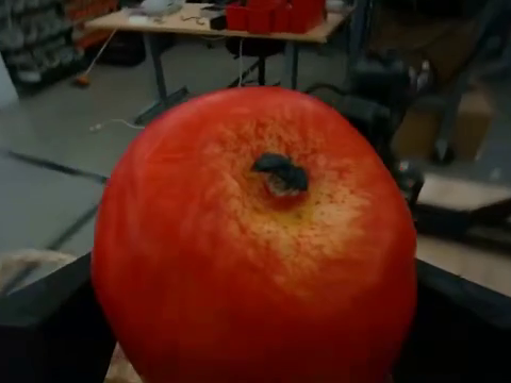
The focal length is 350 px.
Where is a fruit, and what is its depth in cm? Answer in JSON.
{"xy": [253, 277], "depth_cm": 6.0}
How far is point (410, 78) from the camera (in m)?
0.41
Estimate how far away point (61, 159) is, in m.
2.90
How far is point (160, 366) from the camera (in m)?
0.07
